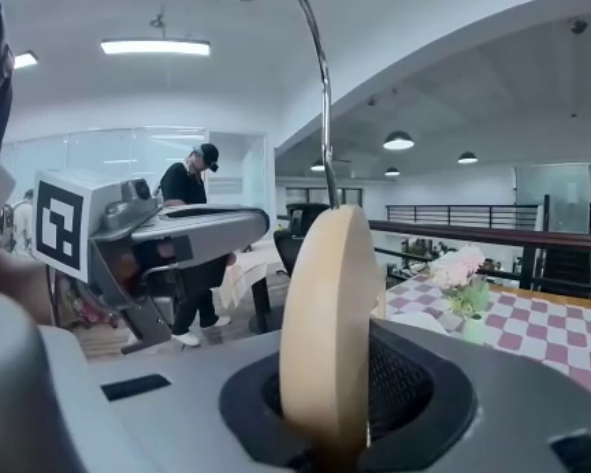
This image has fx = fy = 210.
- what depth is the surface at (256, 93) at
(in centimetres)
- 303.0 centimeters
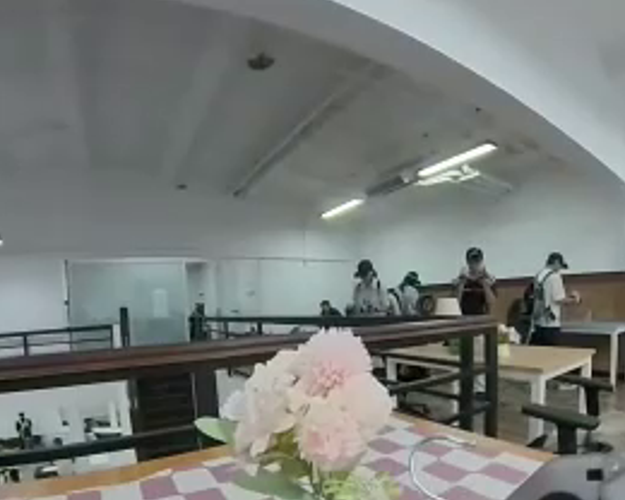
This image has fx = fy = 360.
- what depth is the surface at (308, 32) at
(in centimetres)
- 140.3 centimeters
